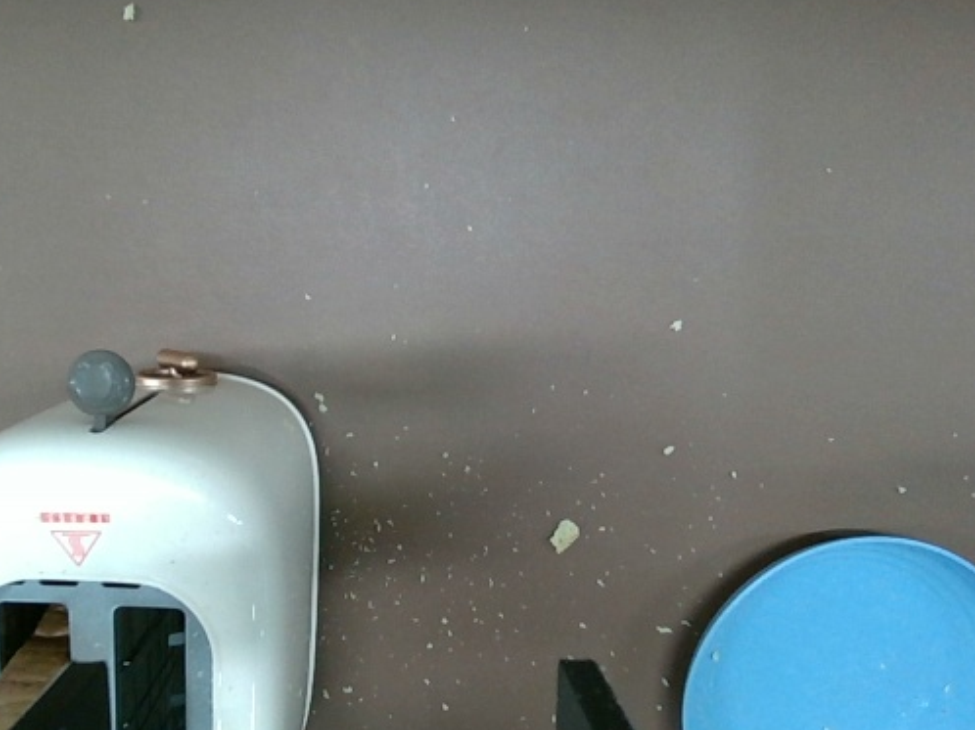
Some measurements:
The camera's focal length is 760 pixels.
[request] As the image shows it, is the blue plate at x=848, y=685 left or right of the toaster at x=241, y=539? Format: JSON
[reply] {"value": "right"}
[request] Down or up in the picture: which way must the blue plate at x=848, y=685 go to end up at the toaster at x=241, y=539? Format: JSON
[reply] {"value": "up"}
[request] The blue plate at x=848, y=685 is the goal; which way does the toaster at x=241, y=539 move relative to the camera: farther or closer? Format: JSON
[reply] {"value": "farther"}
